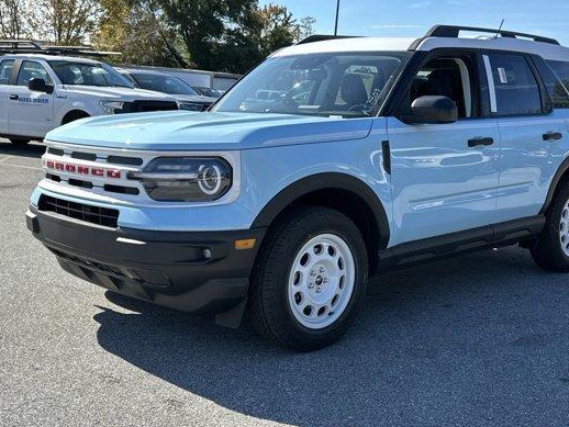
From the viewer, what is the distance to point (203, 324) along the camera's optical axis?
4626mm

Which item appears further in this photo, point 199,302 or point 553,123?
point 553,123

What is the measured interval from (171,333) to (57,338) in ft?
2.18

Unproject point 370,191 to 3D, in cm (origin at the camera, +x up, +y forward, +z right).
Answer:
(13, 434, 53)

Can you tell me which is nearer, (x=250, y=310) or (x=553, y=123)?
(x=250, y=310)

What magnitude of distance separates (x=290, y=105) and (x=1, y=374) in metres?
2.46

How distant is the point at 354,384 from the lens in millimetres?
3738

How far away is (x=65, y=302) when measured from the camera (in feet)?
16.3

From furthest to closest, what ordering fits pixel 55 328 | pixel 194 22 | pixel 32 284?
1. pixel 194 22
2. pixel 32 284
3. pixel 55 328

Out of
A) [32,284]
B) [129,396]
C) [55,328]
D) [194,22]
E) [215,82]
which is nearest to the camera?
[129,396]

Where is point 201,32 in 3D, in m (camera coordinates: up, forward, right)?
(11.40, 44.93, -5.21)

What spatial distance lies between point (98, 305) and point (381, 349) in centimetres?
197

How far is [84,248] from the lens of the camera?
395cm

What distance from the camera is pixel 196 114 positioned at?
491 cm

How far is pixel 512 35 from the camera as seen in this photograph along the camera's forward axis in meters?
5.88

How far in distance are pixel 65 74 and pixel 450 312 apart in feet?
33.7

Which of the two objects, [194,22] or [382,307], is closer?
[382,307]

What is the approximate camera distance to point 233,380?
3.78 meters

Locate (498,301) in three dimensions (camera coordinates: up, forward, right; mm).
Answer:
(-659, 5321, 1602)

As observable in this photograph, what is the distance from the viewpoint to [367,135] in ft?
14.2

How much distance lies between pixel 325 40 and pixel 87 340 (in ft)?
9.65

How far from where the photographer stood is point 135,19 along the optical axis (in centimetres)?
4284

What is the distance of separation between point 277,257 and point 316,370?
0.66m
